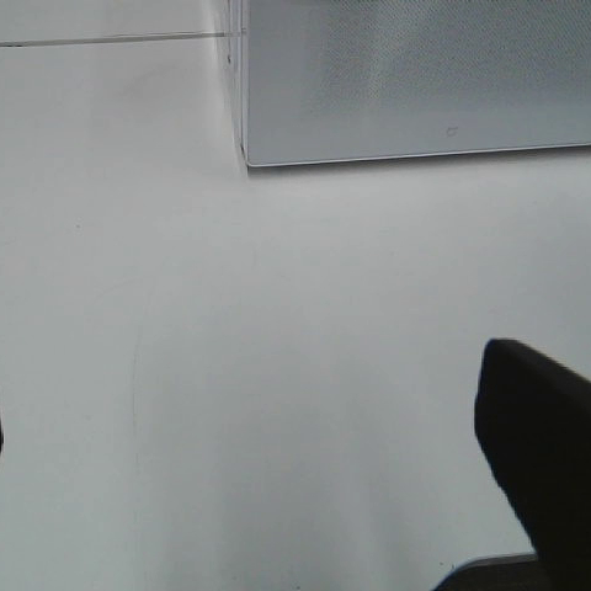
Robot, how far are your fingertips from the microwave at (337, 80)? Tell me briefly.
Measured at the fingertips, my distance to the microwave at (337, 80) is 38.4 cm.
